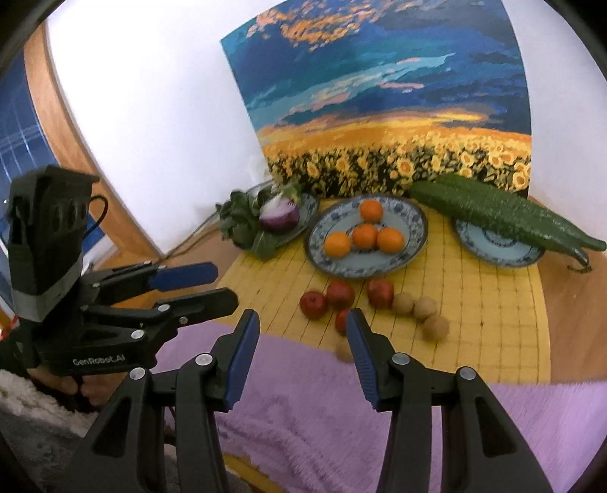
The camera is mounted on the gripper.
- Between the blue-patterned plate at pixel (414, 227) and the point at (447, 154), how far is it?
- 5.2in
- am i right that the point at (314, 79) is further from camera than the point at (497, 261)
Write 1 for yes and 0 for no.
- 1
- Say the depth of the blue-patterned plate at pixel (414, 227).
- 11.5in
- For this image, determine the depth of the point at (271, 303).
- 11.9in
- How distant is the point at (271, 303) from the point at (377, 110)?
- 12.6in
